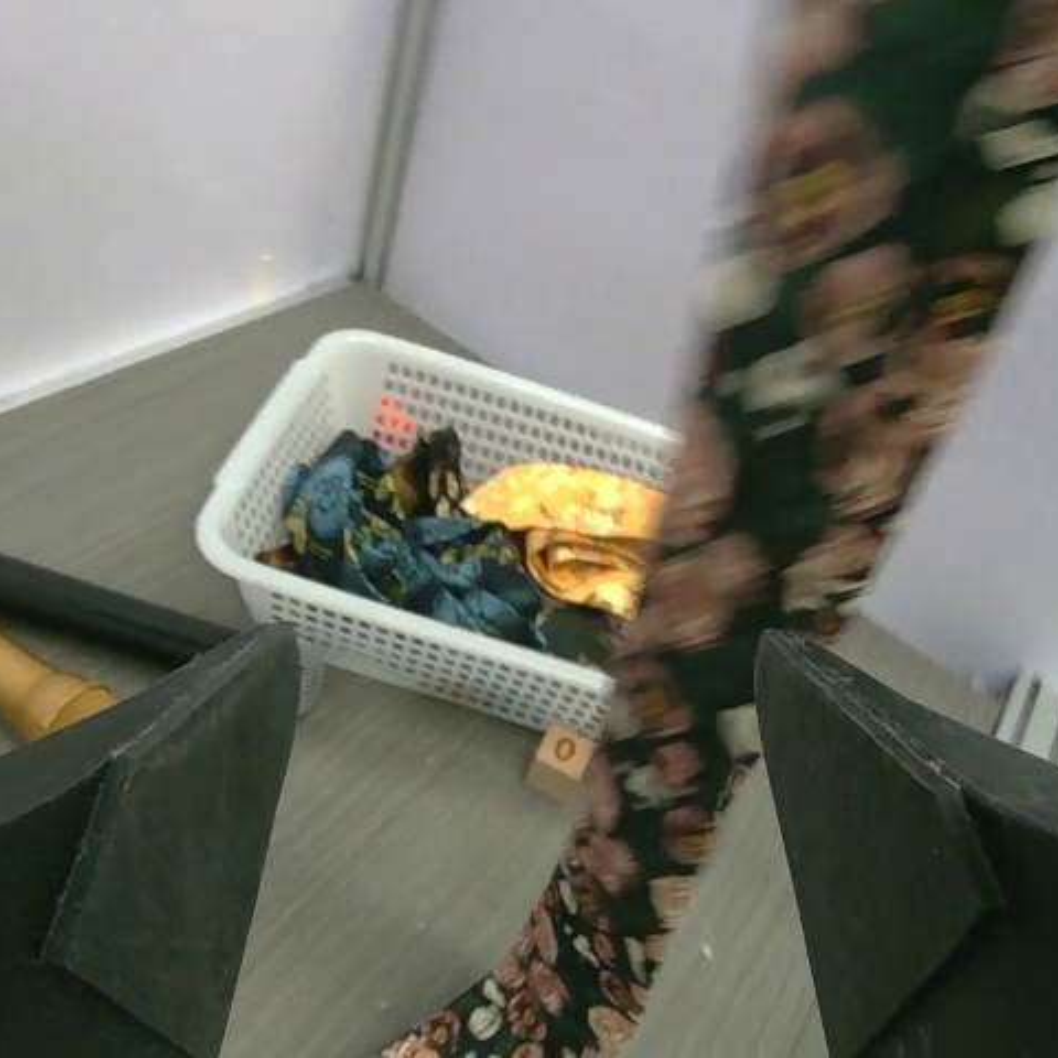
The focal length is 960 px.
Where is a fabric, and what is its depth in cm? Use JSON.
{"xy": [386, 541], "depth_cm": 59.2}
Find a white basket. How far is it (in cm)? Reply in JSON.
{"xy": [380, 386], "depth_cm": 71.7}
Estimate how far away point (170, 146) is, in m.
0.718
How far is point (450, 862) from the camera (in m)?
0.537
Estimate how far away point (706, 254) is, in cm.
78.6
